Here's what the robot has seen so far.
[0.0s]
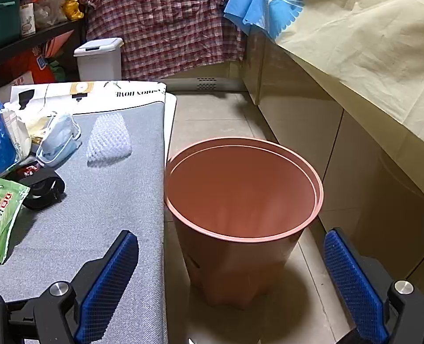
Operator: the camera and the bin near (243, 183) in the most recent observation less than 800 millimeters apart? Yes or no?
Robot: yes
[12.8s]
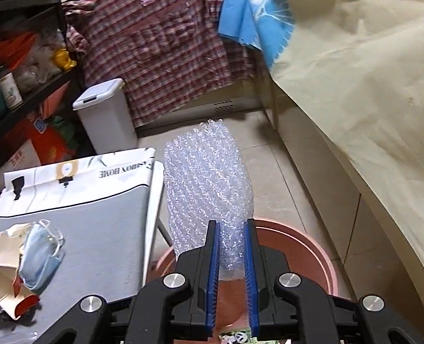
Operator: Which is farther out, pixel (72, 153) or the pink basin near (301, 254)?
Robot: Pixel (72, 153) is farther.
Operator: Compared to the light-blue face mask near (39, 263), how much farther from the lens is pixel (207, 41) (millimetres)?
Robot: Roughly 762 millimeters farther from the camera.
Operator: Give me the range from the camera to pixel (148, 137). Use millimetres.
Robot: It's about 1338 millimeters away.
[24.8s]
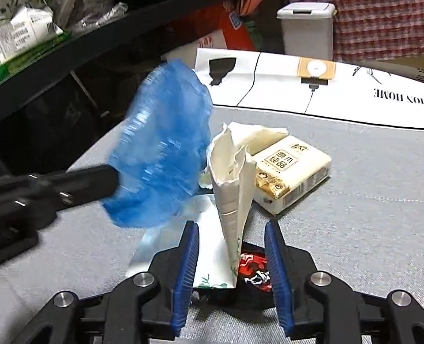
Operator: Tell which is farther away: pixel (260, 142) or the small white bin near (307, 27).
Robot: That would be the small white bin near (307, 27).
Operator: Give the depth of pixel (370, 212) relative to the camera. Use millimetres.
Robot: Looks like 195 millimeters.
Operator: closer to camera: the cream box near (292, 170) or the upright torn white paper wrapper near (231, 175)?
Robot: I'd say the upright torn white paper wrapper.
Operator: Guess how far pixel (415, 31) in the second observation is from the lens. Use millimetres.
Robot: 123 millimeters from the camera.
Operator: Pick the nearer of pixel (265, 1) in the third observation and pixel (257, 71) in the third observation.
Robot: pixel (257, 71) in the third observation
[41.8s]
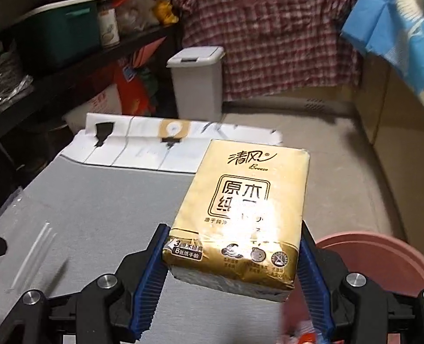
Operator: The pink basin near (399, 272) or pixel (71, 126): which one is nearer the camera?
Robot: That would be the pink basin near (399, 272).
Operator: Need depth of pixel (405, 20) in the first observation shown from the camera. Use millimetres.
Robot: Its depth is about 208 millimeters.
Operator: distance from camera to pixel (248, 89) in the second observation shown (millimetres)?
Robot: Around 1275 millimeters.
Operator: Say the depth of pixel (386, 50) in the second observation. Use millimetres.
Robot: 161 millimeters.
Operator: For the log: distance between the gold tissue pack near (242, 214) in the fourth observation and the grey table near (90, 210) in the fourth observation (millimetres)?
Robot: Somewhere around 348 millimeters.
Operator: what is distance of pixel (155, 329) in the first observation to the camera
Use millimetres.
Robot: Maybe 180 millimeters.
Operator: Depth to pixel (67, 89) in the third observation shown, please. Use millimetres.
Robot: I'd estimate 465 millimeters.
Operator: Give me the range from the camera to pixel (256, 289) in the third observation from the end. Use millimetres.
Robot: About 78 millimeters from the camera.
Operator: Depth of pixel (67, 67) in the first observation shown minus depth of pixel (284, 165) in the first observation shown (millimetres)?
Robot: Pixel (67, 67) in the first observation shown is farther by 663 millimeters.
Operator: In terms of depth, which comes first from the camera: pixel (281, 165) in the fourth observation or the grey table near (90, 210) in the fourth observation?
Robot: Pixel (281, 165) in the fourth observation is the nearer one.
